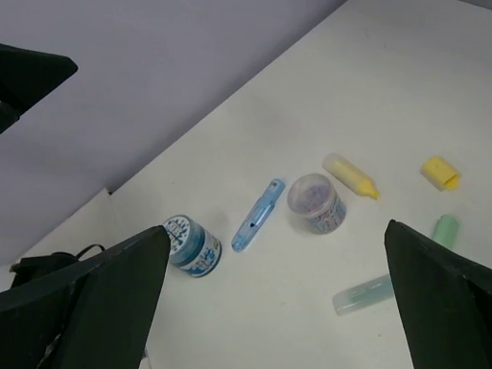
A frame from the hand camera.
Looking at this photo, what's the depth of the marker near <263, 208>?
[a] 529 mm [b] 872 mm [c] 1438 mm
[a]
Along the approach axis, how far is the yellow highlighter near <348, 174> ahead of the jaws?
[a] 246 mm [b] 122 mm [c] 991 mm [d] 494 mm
[a]
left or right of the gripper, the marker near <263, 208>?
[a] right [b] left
[b]
